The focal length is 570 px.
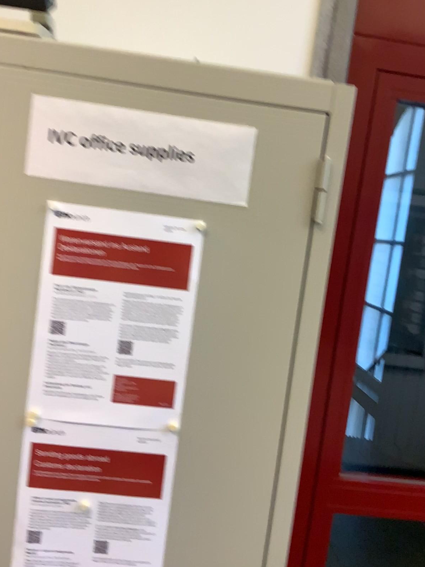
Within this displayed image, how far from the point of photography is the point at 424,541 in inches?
134

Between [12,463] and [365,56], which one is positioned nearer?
[12,463]

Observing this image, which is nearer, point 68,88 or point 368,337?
point 68,88

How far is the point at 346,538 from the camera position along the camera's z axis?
11.0 ft

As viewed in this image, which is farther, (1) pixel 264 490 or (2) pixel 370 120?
(2) pixel 370 120

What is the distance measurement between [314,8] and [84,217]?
2.75ft

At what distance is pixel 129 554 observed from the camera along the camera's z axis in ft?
2.69

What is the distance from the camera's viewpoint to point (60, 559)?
815mm

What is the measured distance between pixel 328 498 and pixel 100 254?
40.8 inches

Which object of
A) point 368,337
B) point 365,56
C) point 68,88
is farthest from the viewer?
point 368,337

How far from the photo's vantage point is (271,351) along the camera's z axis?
2.63 ft

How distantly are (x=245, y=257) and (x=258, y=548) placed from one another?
1.39ft

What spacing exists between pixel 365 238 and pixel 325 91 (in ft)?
2.39

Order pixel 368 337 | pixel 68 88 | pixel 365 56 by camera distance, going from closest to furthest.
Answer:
pixel 68 88 → pixel 365 56 → pixel 368 337

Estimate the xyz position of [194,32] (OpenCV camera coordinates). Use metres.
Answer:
(-0.04, -0.56, 1.26)

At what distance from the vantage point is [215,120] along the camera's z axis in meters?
0.76

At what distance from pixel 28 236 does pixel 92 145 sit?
149 millimetres

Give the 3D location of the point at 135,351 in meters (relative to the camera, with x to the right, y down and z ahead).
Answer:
(-0.11, 0.09, 0.79)

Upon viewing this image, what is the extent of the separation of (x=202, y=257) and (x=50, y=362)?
252mm

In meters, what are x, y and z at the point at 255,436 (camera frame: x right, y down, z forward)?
(0.06, 0.22, 0.81)

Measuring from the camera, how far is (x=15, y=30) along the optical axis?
0.79 meters

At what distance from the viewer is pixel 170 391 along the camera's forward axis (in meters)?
0.80

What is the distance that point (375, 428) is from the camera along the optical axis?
4729 mm
